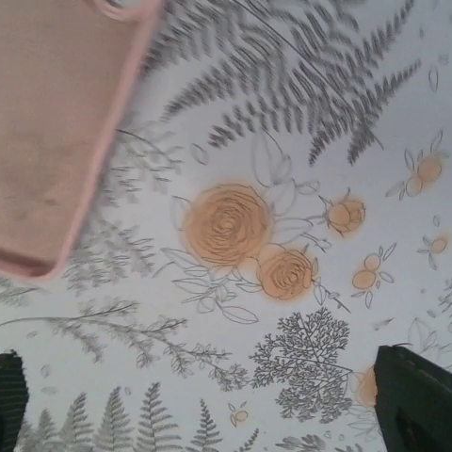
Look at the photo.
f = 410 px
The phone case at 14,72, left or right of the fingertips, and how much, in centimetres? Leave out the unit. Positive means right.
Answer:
-7.0
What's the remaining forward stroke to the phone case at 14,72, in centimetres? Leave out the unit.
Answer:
8.3
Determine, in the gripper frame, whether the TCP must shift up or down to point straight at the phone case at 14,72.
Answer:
up
